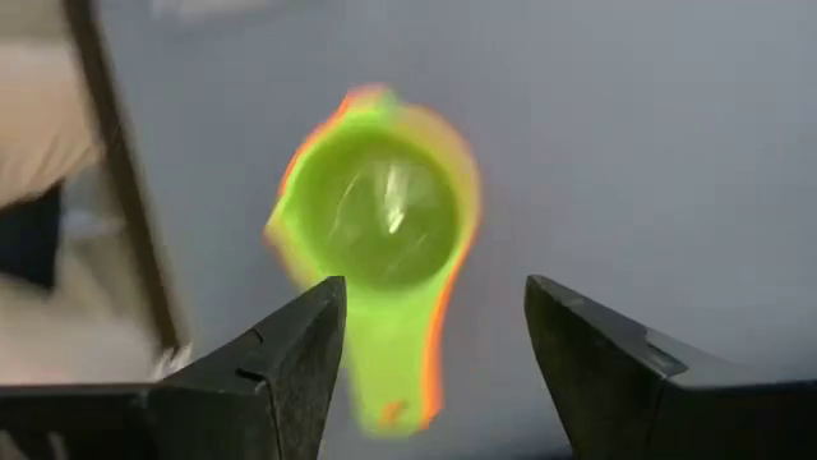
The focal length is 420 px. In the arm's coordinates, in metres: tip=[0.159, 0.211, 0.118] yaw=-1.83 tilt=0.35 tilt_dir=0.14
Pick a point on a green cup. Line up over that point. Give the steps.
Green cup: at (378, 211)
Going straight down, the gripper lands at: (458, 271)
Error right in the picture ≈ -0.036 m
Error up in the picture ≈ 0.025 m
Picture right, in the arm's axes = (cos(yaw), sin(yaw)) = (cos(-1.83), sin(-1.83)) = (-0.256, -0.967)
Picture up, in the arm's axes = (-sin(yaw), cos(yaw)) = (0.967, -0.256)
Move = error right · picture right + error up · picture up = -0.036 · (-0.256, -0.967) + 0.025 · (0.967, -0.256) = (0.033, 0.028) m
Goal = tip + move = (0.159, 0.211) + (0.033, 0.028) = (0.192, 0.239) m
Length of the move = √(0.033² + 0.028²) = 0.043 m
Lined up before moving (within 0.02 m)? 0.043 ≥ 0.02, so no
